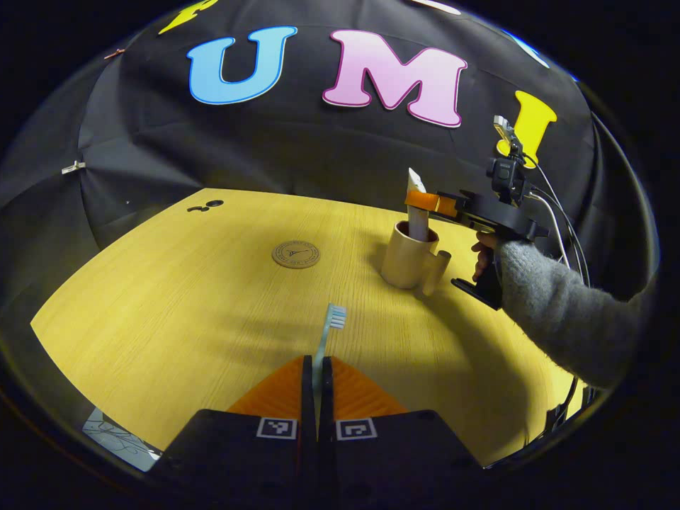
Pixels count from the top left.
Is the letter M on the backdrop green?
No, it's pink.
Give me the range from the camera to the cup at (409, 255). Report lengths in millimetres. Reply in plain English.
Depth: 354 millimetres.
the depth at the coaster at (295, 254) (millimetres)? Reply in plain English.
About 432 millimetres from the camera.
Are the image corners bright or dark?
The corners are dark, outside the rounded fisheye view.
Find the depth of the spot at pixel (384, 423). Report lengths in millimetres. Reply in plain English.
The spot at pixel (384, 423) sits about 62 millimetres away.
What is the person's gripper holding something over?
It is holding a pale object in the mug on the table.
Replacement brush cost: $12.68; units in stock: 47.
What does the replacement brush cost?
The replacement brush costs $12.68.
